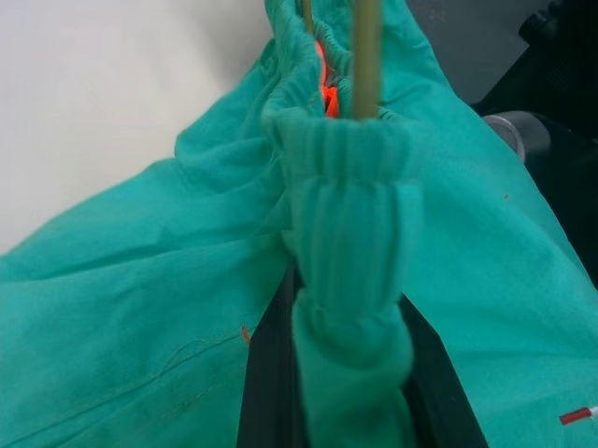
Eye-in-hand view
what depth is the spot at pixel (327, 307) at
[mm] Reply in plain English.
The distance between the lens and the spot at pixel (327, 307) is 62 mm.
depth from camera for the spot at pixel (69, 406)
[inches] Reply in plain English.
From the lens, the spot at pixel (69, 406) is about 4.0 in away.
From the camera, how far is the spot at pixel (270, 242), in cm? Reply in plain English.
The camera sees the spot at pixel (270, 242) at a depth of 11.1 cm.
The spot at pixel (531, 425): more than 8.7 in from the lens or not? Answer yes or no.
No
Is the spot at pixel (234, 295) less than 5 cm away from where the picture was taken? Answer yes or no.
No
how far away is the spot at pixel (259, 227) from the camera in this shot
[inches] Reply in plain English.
The range from the camera to the spot at pixel (259, 227) is 4.7 in.
